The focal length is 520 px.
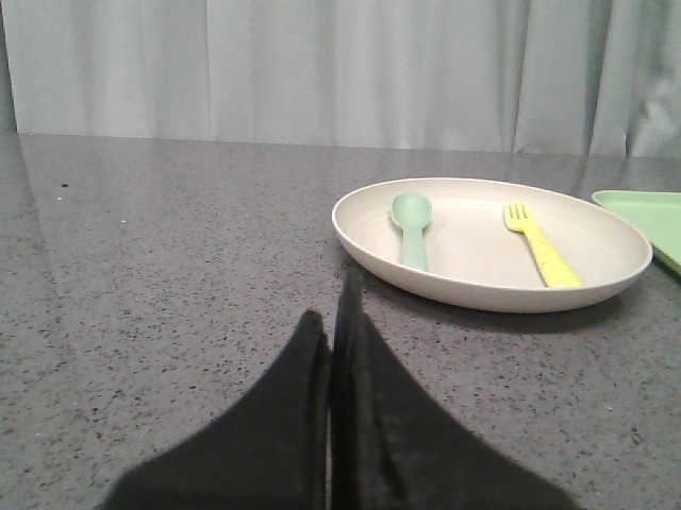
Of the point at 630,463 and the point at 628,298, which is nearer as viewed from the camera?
the point at 630,463

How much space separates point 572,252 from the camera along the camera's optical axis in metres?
0.407

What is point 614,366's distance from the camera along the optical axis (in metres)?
0.278

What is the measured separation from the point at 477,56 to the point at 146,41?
45.5 centimetres

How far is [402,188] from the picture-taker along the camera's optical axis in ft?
1.574

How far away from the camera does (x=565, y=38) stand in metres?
0.699

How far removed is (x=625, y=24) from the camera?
694mm

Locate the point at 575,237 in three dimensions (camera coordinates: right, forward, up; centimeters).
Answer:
(19.0, 42.7, -0.5)

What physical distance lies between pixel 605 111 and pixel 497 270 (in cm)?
48.1

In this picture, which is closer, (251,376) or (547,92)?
(251,376)

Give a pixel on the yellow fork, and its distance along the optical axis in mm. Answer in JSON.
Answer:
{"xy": [543, 248], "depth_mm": 396}

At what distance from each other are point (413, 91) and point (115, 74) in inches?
16.59

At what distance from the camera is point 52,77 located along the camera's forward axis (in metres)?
0.749

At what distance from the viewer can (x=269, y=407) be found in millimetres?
77

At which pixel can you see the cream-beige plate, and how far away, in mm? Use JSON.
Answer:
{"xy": [468, 288], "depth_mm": 298}

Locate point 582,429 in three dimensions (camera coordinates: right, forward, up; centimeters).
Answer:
(10.6, 23.2, -8.8)

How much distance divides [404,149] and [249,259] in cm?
43.6

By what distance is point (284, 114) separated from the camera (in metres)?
0.754

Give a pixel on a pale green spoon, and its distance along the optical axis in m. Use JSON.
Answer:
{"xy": [412, 225], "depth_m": 0.426}

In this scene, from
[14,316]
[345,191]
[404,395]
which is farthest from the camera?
[345,191]
